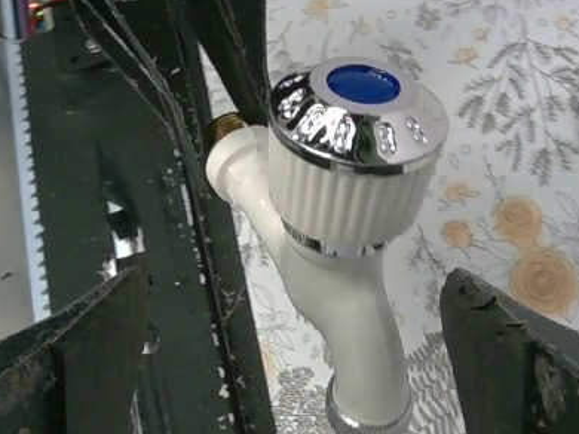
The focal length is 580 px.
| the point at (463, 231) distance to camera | 36.2 centimeters |
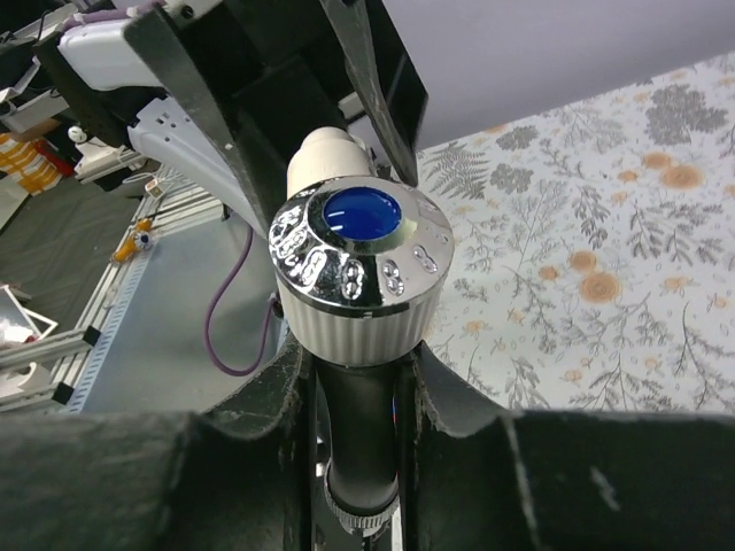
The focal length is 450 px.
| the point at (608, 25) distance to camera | 65.7 centimeters |
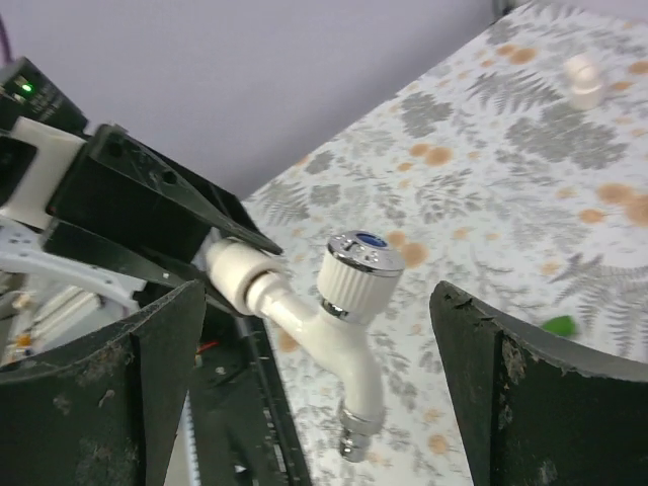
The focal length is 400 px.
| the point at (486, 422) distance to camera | 10.1 centimeters |
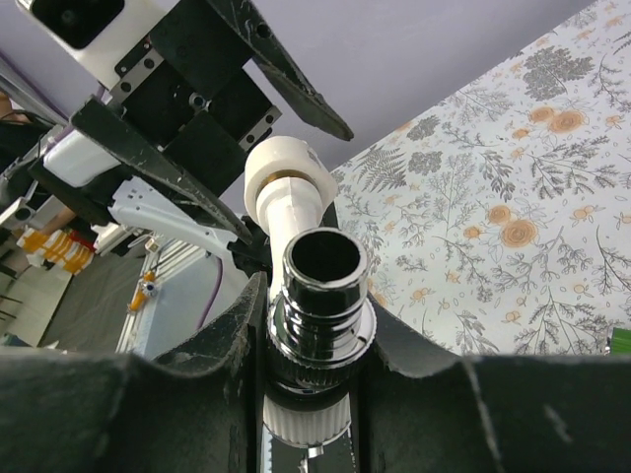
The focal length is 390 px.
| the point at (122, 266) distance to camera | 369.7 centimeters |
